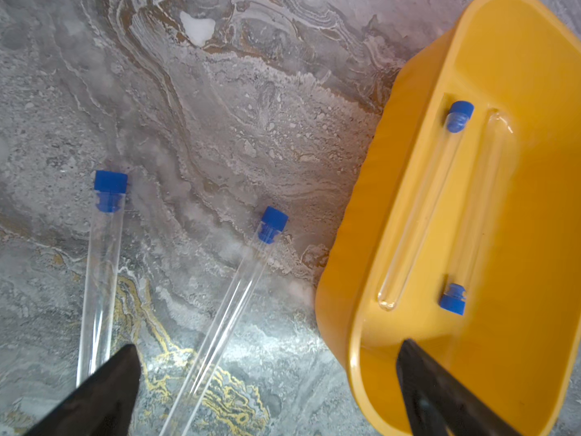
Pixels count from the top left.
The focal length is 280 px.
What horizontal direction, left or right, takes the test tube at pixel (110, 182) to the glossy yellow plastic tray at pixel (508, 61) in this picture?

right

Using the test tube at pixel (110, 182) as the origin, is the glossy yellow plastic tray at pixel (508, 61) up or down along the image's vertical axis?

up

